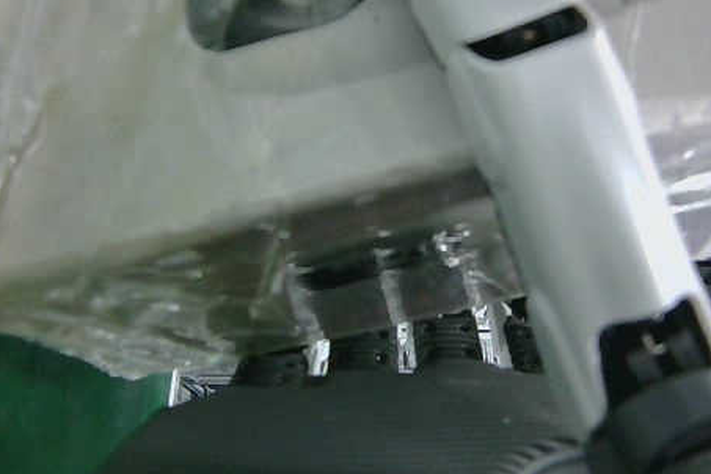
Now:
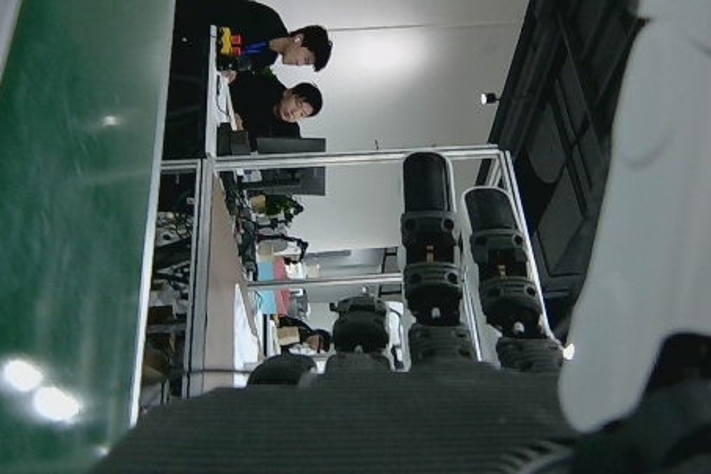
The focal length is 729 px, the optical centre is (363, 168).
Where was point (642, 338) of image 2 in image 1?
moved
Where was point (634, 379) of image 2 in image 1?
moved
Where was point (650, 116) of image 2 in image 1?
moved
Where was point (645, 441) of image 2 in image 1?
on the gripper
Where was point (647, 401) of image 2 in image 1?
on the gripper
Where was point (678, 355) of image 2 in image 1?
on the gripper
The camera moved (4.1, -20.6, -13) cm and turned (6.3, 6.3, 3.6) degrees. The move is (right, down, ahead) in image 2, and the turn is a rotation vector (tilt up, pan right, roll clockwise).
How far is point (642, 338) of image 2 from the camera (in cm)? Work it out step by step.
In image 1: it moved, so can't triangulate
Estimated depth ≈ 12.4 cm
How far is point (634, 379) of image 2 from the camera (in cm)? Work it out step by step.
In image 1: it moved, so can't triangulate
Estimated depth ≈ 12.5 cm
